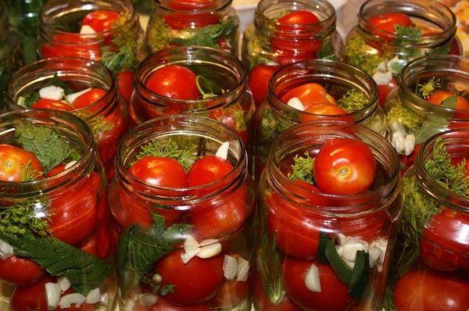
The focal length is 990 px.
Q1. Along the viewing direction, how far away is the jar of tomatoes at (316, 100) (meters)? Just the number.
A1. 0.745

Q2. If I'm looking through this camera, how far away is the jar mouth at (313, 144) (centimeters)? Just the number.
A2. 70.3

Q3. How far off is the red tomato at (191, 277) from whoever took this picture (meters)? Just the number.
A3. 0.650

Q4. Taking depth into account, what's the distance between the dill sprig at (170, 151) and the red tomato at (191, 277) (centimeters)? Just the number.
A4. 9.7

